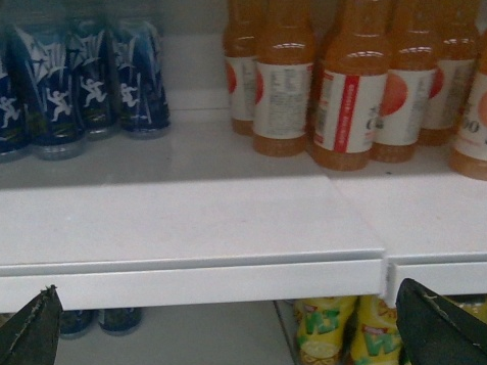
How far would my fingertips travel in a straight line to get to the blue bottles at x=58, y=86? Use centimetres. Just the number.
=> 42.3
